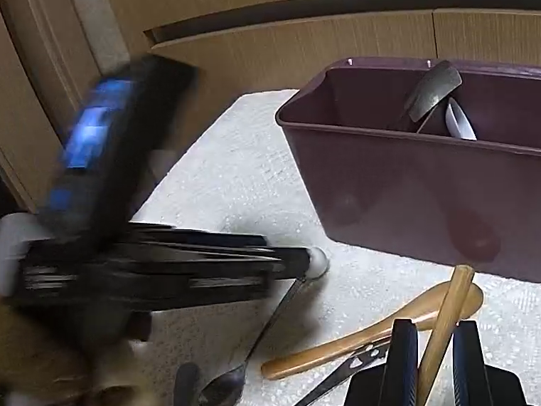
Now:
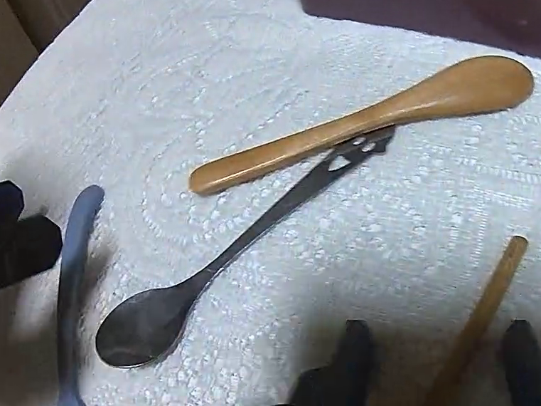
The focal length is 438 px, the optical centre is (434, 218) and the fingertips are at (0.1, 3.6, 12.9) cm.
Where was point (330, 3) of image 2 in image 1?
[345, 234]
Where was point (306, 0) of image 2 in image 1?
[328, 229]
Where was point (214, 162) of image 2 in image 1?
[276, 359]
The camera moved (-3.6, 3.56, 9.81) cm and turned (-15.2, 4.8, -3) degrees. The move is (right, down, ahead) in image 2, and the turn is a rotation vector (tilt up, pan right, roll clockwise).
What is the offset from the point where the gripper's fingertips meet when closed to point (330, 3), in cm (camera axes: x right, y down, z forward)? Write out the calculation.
Same point in image 1: (345, 234)
Lens distortion: too large to triangulate
Depth by eye ≈ 19.6 cm
Right of the camera ≈ -5.2 cm
Down from the camera ≈ -10.7 cm
From the fingertips = (right, down, depth) − fingertips = (-5.2, -10.7, 19.6) − (0.1, 3.6, 12.9) = (-5.3, -14.3, 6.7) cm
Between the fingers? no
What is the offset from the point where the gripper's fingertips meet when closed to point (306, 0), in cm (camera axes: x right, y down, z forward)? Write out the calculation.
Same point in image 1: (328, 229)
Lens distortion: too large to triangulate
Depth by eye ≈ 19.9 cm
Right of the camera ≈ -6.6 cm
Down from the camera ≈ -11.2 cm
From the fingertips = (right, down, depth) − fingertips = (-6.6, -11.2, 19.9) − (0.1, 3.6, 12.9) = (-6.7, -14.8, 7.0) cm
Between the fingers? no
